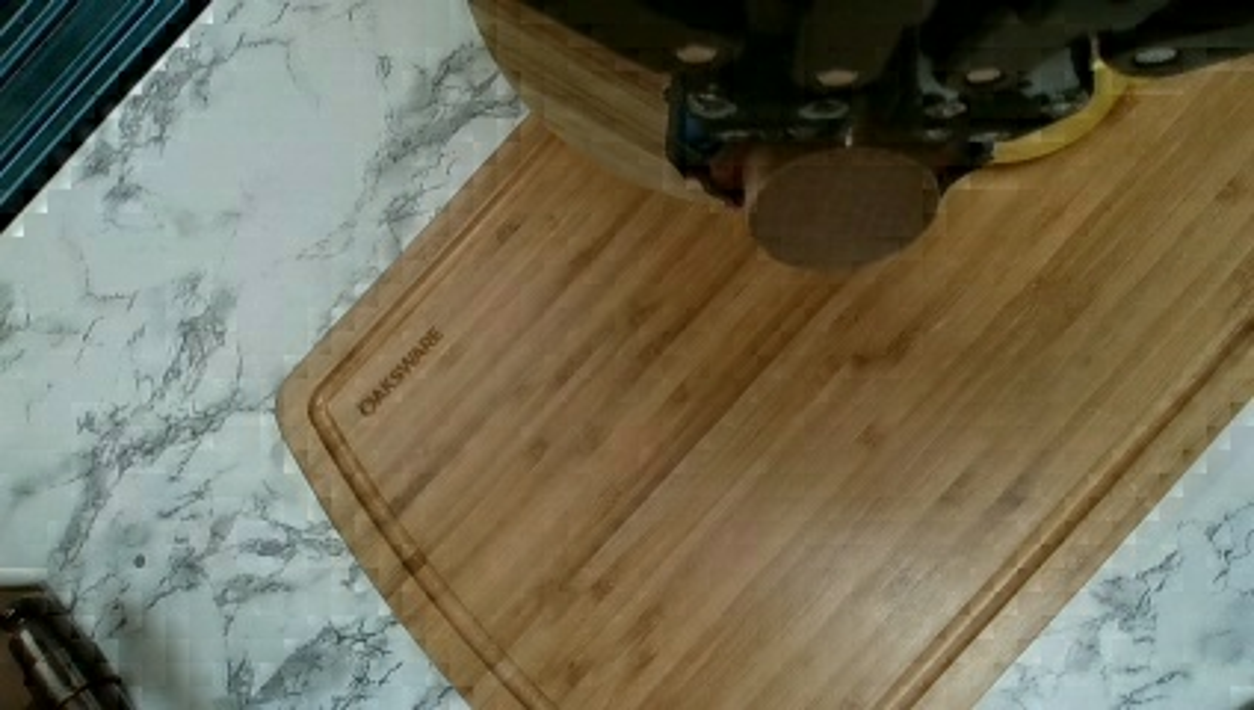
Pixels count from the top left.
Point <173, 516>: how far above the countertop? Its height is 0.0 centimeters.
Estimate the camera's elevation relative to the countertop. The camera is at 36.9 centimeters.
